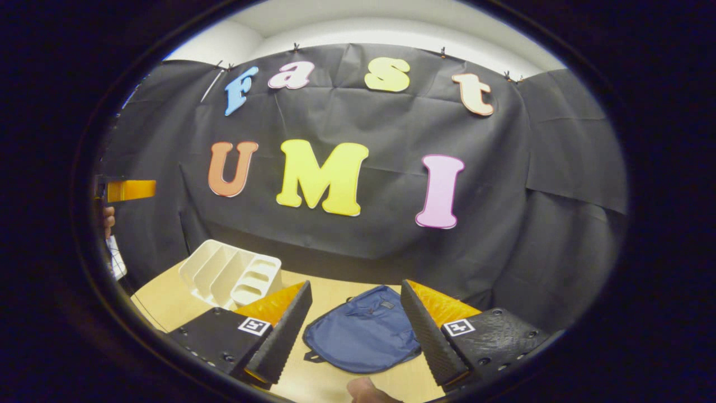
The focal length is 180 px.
Operator: I need to know which of the blue schoolbag at pixel [363, 336] and the bookshelf at pixel [229, 274] is farther from the camera.
Robot: bookshelf
Operator: Depth to the spot at pixel [462, 231], please. Give it in millimeters. Just the number.
Robot: 621
Operator: Depth of the spot at pixel [364, 90] from the viewer (millimeters)? Just the number.
Robot: 604
Operator: What is the distance between the camera and the spot at pixel [289, 240] (millimeters)? Just the number.
Robot: 746
